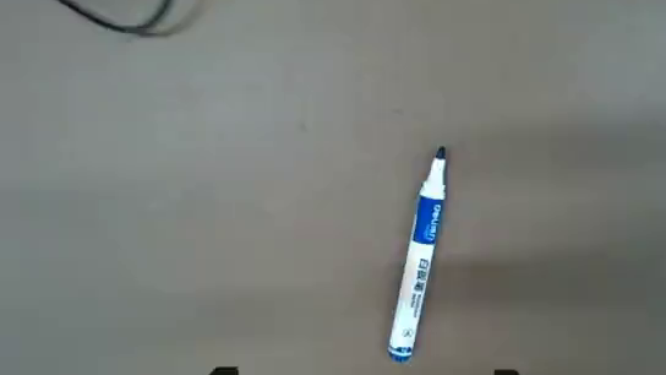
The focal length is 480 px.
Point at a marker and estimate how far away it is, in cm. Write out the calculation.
Position in the image: (434, 188)
Endpoints: (398, 361), (442, 147)
Size in pixels = sqrt((442 - 398)**2 + (361 - 147)**2) = 218 px
Real size ~ 13.7 cm
Depth = focal length * real size / size in pixels = 480 * 13.7 / 218 = 30.2 cm
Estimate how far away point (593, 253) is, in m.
0.291
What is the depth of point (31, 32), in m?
0.283
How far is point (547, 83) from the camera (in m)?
0.272
